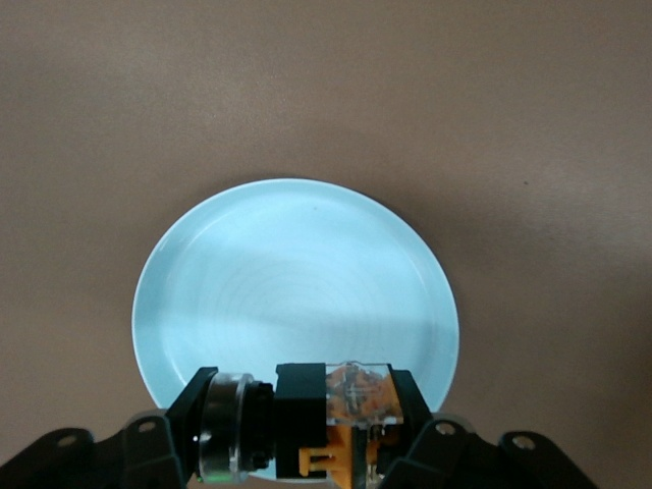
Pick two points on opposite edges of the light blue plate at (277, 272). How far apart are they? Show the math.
True size ≈ 17.5 cm
Edge pixels: (136, 292), (452, 295)
Size in the image = sqrt((452 - 136)^2 + (295 - 292)^2) = 316 px
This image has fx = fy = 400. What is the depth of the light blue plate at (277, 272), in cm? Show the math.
Depth = focal length * true size / size in the image = 400 * 17.5 / 316 = 22.2 cm
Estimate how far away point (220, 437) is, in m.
0.116
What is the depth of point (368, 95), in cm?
21.0
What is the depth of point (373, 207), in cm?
20.6
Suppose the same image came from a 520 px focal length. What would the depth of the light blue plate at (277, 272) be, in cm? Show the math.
Depth = focal length * true size / size in the image = 520 * 17.5 / 316 = 28.8 cm
